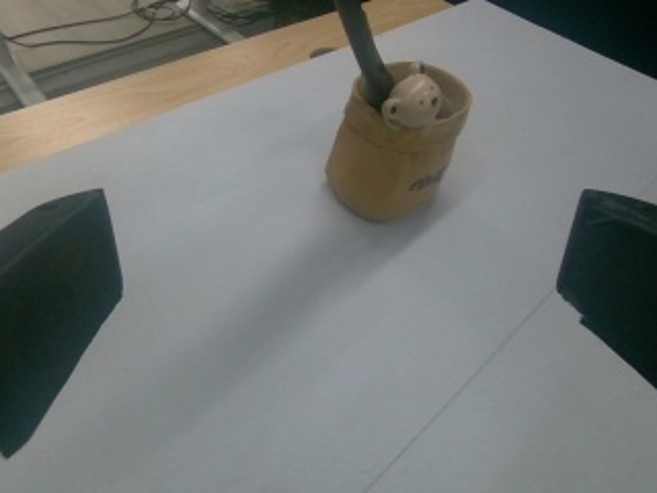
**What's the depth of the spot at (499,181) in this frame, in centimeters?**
roughly 35.3 cm

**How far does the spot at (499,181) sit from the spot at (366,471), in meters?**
roughly 0.243 m

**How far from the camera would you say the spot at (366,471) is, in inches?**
roughly 8.1 in

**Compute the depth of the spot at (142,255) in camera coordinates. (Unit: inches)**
roughly 10.5 in

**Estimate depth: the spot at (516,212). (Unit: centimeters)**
roughly 33.3 cm

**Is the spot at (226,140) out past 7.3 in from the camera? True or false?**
true

